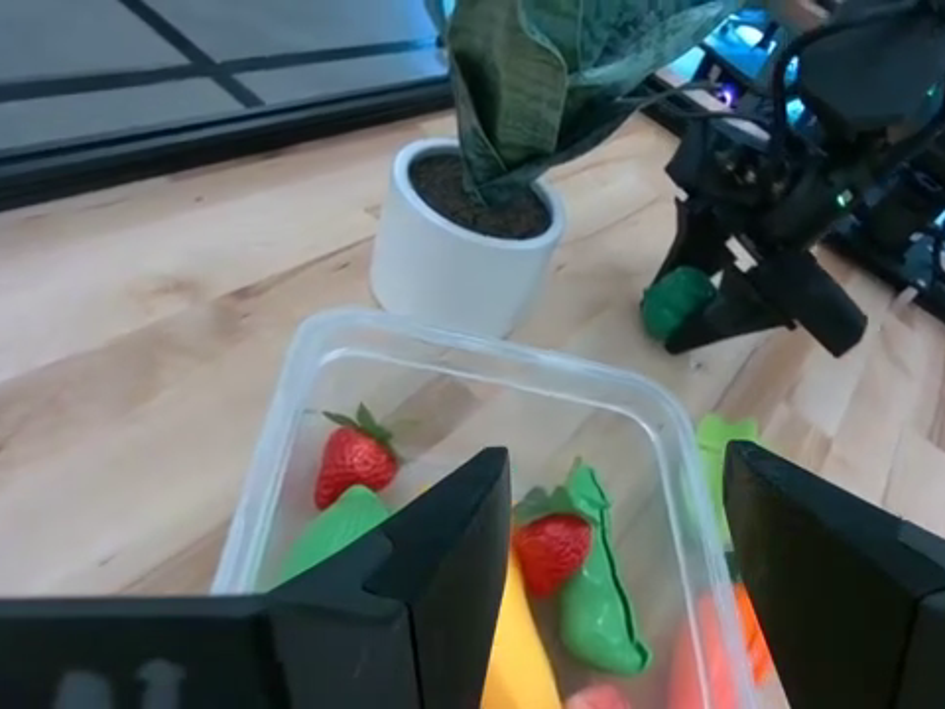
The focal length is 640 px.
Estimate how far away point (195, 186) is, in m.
0.361
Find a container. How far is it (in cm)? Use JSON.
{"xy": [595, 420], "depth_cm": 29.8}
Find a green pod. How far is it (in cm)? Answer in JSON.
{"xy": [599, 629], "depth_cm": 24.5}
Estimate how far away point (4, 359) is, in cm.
25.4
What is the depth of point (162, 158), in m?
0.351
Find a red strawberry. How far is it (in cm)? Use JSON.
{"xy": [552, 540], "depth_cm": 25.3}
